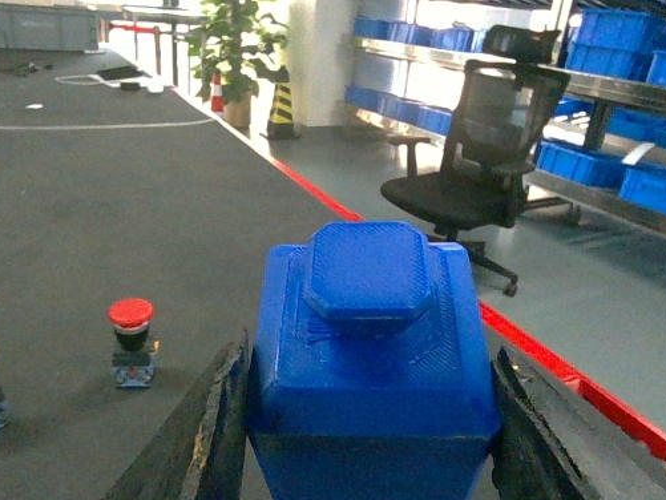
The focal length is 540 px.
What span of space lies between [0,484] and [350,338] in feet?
1.358

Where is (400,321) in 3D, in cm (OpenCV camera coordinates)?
(1.0, 1.1, 8.2)

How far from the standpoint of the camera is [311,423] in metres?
0.086

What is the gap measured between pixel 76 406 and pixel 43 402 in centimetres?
2.9

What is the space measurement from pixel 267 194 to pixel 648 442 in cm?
71.3

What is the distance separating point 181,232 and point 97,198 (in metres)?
0.208

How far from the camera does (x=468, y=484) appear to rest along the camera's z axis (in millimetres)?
97

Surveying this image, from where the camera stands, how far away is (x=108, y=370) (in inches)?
20.00

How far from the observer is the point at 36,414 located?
0.448 m

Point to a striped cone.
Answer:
[283, 108]

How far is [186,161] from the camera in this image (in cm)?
114.8

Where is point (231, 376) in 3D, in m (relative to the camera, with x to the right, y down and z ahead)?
(-0.015, 0.019, 0.079)

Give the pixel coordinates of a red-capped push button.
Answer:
(129,338)

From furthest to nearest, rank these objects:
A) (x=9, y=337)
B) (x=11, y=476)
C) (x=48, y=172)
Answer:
(x=48, y=172) > (x=9, y=337) > (x=11, y=476)

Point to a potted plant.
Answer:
(235,48)

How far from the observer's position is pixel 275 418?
0.086 metres

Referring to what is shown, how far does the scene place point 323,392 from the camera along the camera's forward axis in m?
0.085

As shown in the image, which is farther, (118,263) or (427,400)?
(118,263)

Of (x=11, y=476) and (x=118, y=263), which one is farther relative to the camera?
(x=118, y=263)

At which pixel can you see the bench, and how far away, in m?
[48, 221], 0.819 m

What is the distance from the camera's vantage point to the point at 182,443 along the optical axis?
0.239 feet
